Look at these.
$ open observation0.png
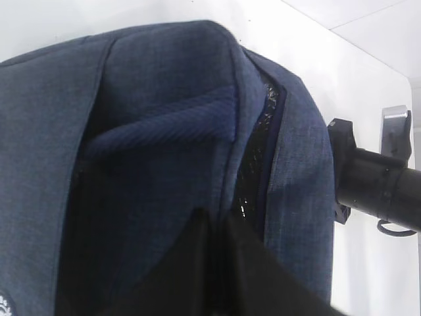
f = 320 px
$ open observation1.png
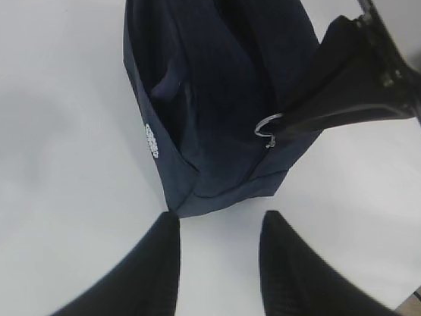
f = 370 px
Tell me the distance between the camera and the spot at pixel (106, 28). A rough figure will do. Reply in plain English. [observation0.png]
The camera sees the spot at pixel (106, 28) at a depth of 302 mm.
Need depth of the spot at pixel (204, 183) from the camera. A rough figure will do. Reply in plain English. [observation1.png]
The spot at pixel (204, 183) has a depth from the camera of 291 mm.
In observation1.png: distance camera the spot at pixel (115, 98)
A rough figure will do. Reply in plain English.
The camera is separated from the spot at pixel (115, 98) by 445 mm.
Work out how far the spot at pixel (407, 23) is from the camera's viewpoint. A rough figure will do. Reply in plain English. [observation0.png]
The depth of the spot at pixel (407, 23) is 538 mm.
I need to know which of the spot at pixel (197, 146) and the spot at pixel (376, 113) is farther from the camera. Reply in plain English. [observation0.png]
From the camera's viewpoint, the farther of the spot at pixel (197, 146) and the spot at pixel (376, 113) is the spot at pixel (376, 113).
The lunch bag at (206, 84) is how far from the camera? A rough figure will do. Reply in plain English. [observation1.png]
The depth of the lunch bag at (206, 84) is 240 mm.
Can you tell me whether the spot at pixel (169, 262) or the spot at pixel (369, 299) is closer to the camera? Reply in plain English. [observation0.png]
Of the spot at pixel (169, 262) and the spot at pixel (369, 299), nearest the camera position is the spot at pixel (169, 262).
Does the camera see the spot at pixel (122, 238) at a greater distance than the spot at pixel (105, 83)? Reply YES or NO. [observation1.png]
NO
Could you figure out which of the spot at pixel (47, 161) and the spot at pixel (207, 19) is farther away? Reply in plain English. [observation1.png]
Of the pair the spot at pixel (47, 161) and the spot at pixel (207, 19), the one farther out is the spot at pixel (47, 161).
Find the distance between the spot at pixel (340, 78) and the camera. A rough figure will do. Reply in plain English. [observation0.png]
Relative to the camera, the spot at pixel (340, 78) sits at a depth of 577 mm.
